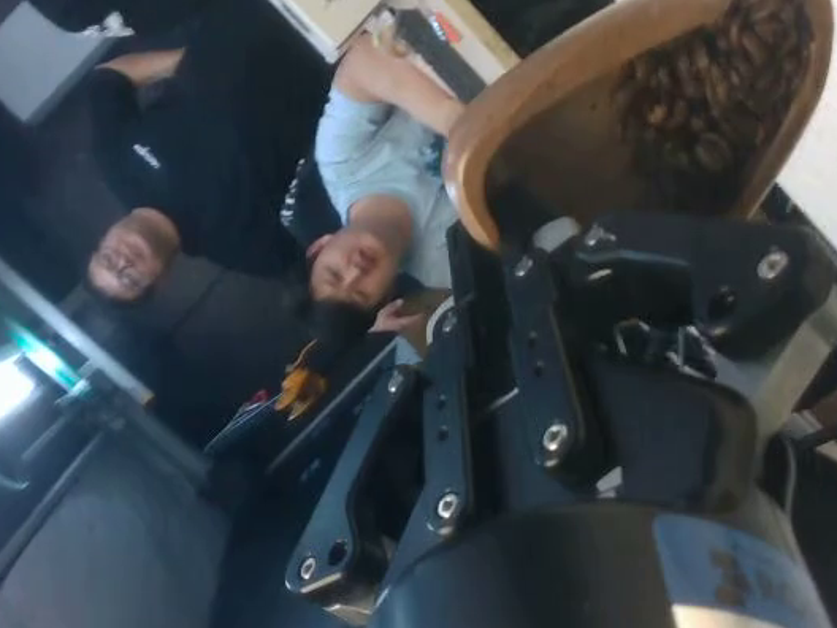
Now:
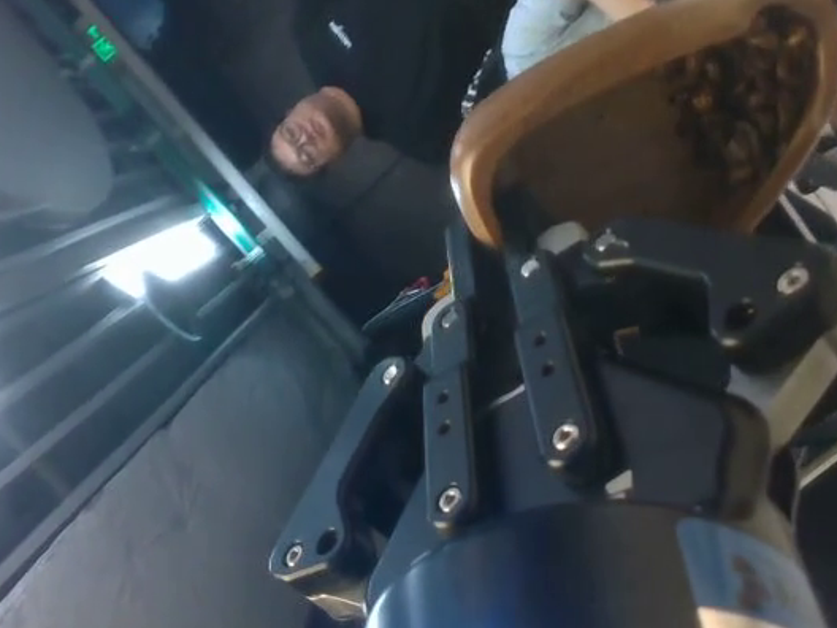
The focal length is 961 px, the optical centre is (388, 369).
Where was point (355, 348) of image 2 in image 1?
[198, 471]
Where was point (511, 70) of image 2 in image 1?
[328, 177]
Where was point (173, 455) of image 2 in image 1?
[11, 617]
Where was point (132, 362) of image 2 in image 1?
out of view
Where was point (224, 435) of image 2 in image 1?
[66, 585]
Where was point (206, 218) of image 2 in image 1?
[22, 356]
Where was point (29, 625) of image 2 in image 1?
out of view
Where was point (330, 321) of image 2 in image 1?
[168, 447]
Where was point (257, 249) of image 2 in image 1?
[81, 383]
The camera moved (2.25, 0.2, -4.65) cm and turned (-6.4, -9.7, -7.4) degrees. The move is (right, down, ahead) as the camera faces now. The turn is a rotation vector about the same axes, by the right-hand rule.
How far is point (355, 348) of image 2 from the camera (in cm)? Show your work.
Same point in image 1: (198, 471)
Lens distortion: small
With the camera's turn undone = (198, 471) rotated by (6.4, 9.7, 7.4) degrees = (359, 348)
Disparity in x = 359 - 355 = 4 px, too small to triangulate
Depth: about 414.8 cm
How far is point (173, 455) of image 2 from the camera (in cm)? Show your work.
Same point in image 1: (11, 617)
Lens distortion: small
With the camera's turn undone = (11, 617) rotated by (6.4, 9.7, 7.4) degrees = (174, 459)
Disparity in y = 459 - 455 = 4 px, too small to triangulate
Depth: about 270.7 cm
